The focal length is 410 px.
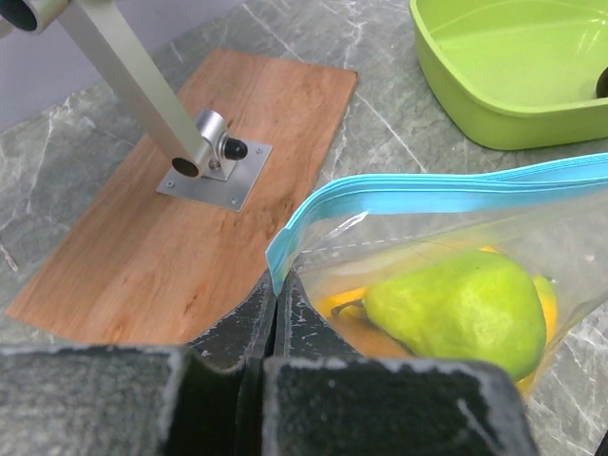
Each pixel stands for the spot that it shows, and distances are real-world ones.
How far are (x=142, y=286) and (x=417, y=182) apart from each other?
1.016ft

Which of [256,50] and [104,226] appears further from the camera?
[256,50]

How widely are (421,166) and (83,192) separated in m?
0.389

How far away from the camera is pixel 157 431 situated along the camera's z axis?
0.031 meters

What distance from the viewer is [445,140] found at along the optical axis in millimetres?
491

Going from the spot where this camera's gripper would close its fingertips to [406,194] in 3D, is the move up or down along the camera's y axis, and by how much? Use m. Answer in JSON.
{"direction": "up", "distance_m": 0.031}

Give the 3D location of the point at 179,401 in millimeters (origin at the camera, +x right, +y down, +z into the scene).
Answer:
(-11, 15, 34)

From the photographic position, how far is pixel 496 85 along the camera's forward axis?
54.2 centimetres

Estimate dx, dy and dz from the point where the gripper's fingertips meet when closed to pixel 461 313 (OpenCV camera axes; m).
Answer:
(0.089, 0.026, 0.063)

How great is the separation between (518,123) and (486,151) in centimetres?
6.5

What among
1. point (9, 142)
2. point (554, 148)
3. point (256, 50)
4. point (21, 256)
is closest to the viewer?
point (21, 256)

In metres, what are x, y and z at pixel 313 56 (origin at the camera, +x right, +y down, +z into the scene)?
(0.013, -0.250, 0.599)

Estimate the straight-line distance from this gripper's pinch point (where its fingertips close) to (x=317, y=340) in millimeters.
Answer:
66

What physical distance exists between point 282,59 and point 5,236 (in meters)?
0.408

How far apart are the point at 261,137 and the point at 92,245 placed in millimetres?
220

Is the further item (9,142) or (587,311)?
(9,142)

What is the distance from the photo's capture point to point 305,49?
610 mm

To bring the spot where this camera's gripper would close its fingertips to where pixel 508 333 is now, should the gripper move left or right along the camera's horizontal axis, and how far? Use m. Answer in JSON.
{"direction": "right", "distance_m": 0.111}

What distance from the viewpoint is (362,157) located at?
481 millimetres

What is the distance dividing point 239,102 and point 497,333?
1.404ft

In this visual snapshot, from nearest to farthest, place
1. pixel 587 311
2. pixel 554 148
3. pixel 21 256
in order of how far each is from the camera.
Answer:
pixel 587 311
pixel 21 256
pixel 554 148

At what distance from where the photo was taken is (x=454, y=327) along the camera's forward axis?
0.212 metres

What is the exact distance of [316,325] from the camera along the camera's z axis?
93mm

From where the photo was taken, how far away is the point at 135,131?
52.4 centimetres

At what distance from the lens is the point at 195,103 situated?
53.1cm

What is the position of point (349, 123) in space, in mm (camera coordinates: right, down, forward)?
(57, -131, 515)

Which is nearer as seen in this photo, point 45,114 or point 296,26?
point 45,114
